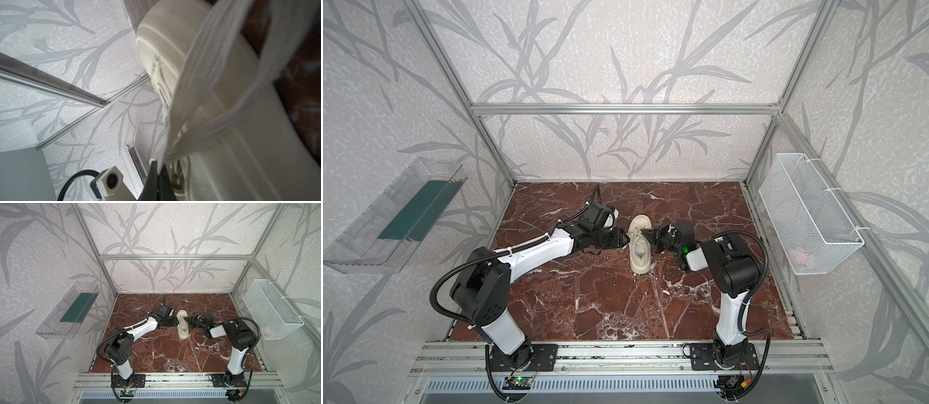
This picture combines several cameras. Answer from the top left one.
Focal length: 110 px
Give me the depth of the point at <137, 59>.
The distance between the lens and the point at <137, 59> is 62.2 centimetres.
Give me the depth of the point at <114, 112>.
The distance between the lens and the point at <114, 112> is 82.1 centimetres.
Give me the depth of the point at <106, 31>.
The distance between the lens and the point at <106, 31> is 40.0 centimetres.
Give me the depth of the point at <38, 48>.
The distance between the lens and the point at <38, 48> is 33.4 centimetres.
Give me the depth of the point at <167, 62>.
The distance between the lens and the point at <167, 62> is 7.1 centimetres.
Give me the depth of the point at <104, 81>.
The distance between the lens and the point at <104, 81> is 62.5 centimetres.
